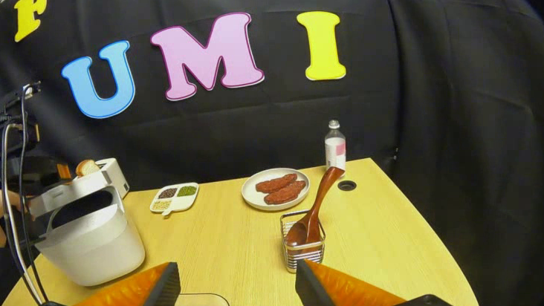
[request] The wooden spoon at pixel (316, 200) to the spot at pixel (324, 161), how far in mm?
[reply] Looks like 552 mm.
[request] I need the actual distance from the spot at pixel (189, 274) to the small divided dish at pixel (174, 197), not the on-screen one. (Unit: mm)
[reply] They're about 360 mm apart.
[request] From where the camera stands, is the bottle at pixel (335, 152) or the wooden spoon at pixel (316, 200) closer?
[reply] The wooden spoon is closest.
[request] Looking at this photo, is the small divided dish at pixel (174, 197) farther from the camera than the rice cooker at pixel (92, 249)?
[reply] Yep
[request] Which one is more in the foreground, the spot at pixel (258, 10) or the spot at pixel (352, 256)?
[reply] The spot at pixel (352, 256) is the nearer one.
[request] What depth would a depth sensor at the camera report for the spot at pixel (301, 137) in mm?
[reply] It's roughly 927 mm from the lens.
